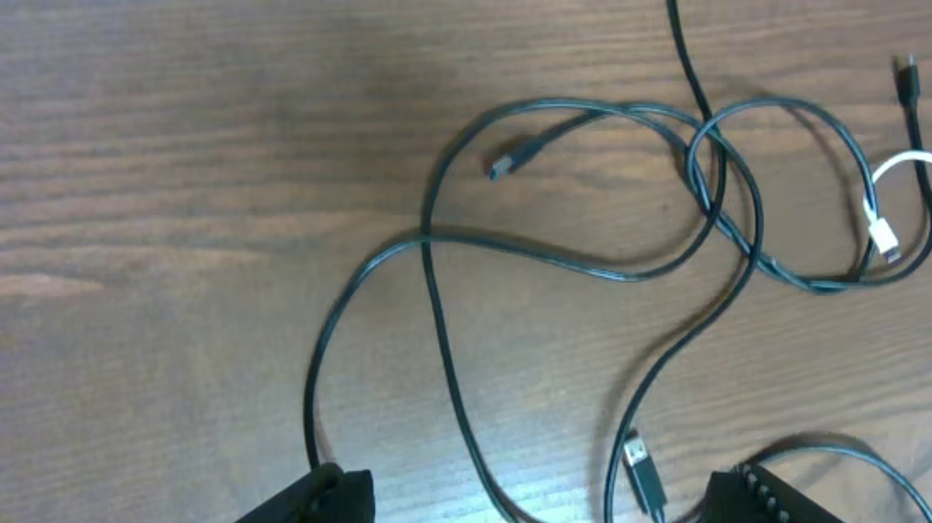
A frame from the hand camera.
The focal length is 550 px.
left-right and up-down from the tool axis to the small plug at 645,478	right 2 inches / down 5 inches
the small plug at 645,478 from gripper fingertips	8 inches
